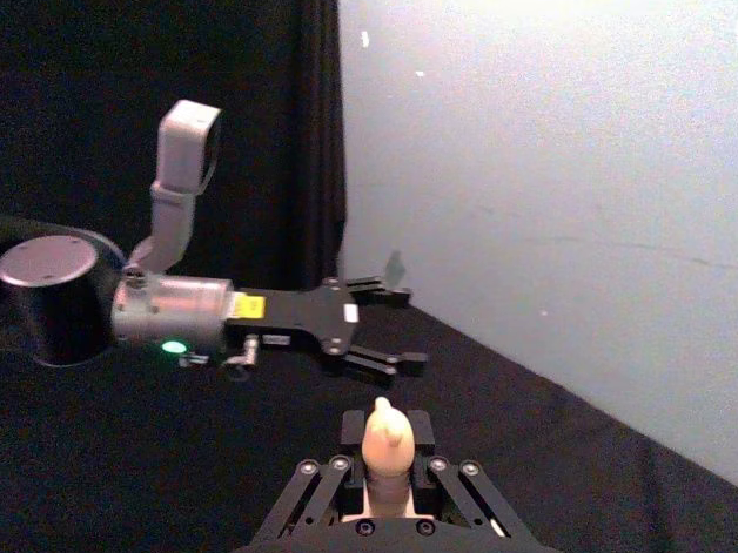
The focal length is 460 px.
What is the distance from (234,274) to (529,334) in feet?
1.98

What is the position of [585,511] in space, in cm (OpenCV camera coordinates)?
(16.4, 17.8, 34.9)

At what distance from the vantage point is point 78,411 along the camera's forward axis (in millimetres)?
452

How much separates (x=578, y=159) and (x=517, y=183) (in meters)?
0.09

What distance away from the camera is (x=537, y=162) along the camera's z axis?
1.755 ft

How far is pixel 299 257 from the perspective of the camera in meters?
0.99

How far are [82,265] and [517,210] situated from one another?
464 mm

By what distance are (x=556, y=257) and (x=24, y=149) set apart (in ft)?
2.61

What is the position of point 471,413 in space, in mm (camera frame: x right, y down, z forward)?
(105, 141, 475)

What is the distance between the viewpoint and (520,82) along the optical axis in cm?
54.4

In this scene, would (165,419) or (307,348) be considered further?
(165,419)

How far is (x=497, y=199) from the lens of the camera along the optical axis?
23.52 inches

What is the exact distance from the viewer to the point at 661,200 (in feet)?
1.38

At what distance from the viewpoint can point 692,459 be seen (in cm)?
42.2

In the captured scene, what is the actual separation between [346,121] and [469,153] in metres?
0.38

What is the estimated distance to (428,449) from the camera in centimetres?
14.1

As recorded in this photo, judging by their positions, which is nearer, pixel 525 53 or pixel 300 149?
pixel 525 53

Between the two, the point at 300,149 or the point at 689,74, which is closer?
the point at 689,74

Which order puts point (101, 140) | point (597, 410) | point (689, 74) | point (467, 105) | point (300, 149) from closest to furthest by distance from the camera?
1. point (689, 74)
2. point (597, 410)
3. point (467, 105)
4. point (101, 140)
5. point (300, 149)

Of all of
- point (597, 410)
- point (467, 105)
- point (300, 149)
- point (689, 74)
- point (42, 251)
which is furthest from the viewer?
point (300, 149)

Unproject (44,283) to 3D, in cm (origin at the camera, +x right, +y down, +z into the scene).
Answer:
(-20.9, 0.5, 29.3)

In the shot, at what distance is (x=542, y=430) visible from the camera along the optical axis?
1.465 feet

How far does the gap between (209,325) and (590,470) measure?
335mm
